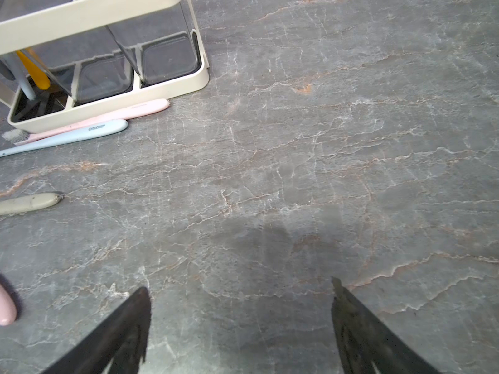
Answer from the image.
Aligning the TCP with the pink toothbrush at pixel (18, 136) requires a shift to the left.
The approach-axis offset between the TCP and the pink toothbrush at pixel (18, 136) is 16.5cm.
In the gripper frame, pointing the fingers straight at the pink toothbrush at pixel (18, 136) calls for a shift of 24.8cm left and 2.5cm up.
